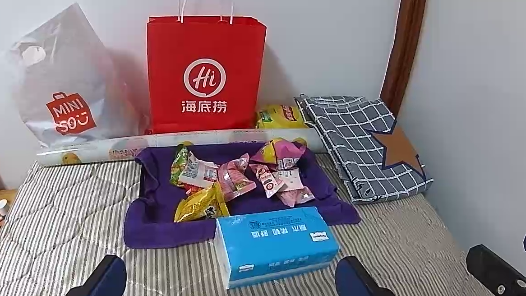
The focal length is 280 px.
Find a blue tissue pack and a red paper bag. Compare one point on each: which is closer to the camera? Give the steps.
Blue tissue pack: pixel (289, 242), depth ≈ 34.8 cm
Red paper bag: pixel (204, 61), depth ≈ 50.1 cm
Compare the depths: 34.8 < 50.1
Closer: blue tissue pack
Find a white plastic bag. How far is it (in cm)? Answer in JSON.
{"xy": [68, 89], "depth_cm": 43.5}
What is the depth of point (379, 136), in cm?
61.7
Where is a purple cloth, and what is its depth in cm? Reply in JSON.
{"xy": [149, 219], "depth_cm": 40.6}
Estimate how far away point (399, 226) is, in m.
0.463
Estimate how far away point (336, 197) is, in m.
0.457
